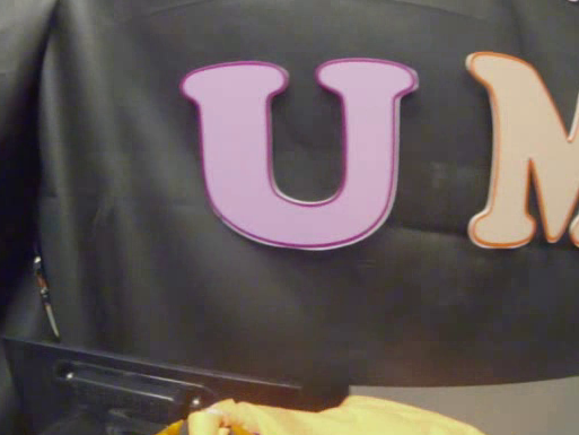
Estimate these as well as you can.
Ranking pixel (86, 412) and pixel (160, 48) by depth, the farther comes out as pixel (160, 48).
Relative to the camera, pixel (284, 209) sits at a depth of 19.6 in.
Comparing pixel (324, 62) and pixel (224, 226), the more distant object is pixel (224, 226).
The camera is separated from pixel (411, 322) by 19.6 in.
